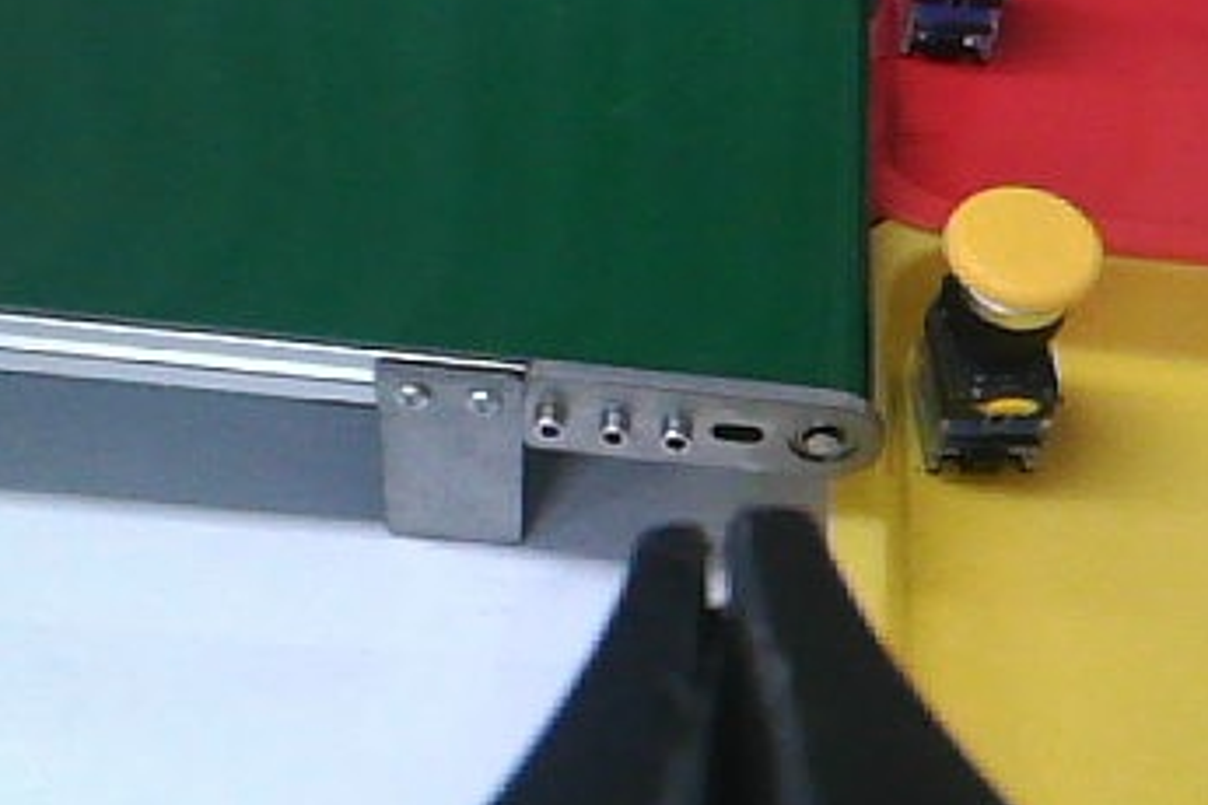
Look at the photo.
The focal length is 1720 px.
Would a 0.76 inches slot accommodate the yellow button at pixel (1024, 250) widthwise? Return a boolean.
false
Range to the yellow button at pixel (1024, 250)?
16.1 inches
